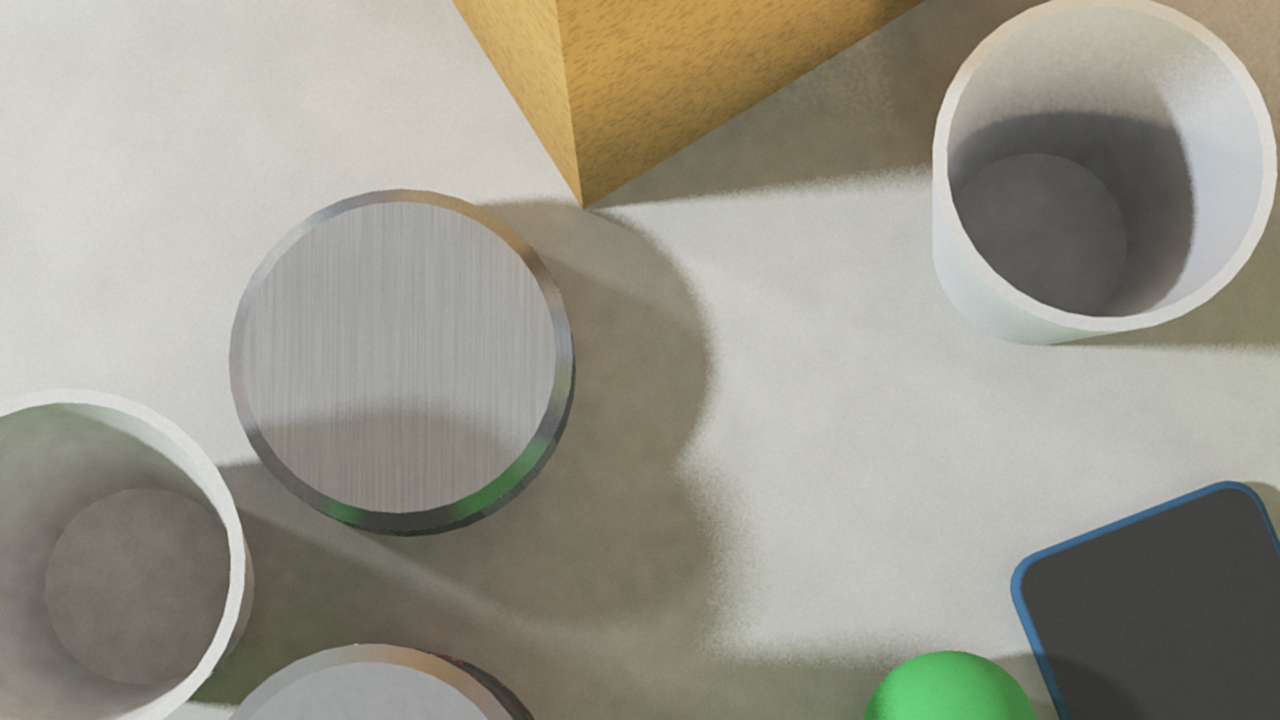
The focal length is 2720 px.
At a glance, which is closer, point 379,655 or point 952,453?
point 379,655

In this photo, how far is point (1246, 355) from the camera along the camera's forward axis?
701 mm

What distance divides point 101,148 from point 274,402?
94 millimetres

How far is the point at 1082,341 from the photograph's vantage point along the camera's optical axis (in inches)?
27.63

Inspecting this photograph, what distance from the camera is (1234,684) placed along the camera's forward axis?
68.3 cm

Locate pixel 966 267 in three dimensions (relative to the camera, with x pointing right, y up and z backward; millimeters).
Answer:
(73, 21, -604)

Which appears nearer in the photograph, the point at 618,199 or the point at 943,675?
the point at 943,675

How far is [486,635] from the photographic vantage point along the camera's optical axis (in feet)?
2.273

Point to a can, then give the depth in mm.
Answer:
(403, 362), 666 mm

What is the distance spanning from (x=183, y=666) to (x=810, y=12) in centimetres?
22.8

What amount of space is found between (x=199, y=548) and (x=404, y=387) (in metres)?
0.073

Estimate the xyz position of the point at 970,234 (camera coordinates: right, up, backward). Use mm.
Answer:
(85, 32, -701)

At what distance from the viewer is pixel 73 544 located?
0.692 m

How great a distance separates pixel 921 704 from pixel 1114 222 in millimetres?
140

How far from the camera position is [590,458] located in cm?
69.8

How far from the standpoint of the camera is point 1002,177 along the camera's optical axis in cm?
70.3

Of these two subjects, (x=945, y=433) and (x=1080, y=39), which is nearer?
(x=1080, y=39)

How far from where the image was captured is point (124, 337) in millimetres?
703
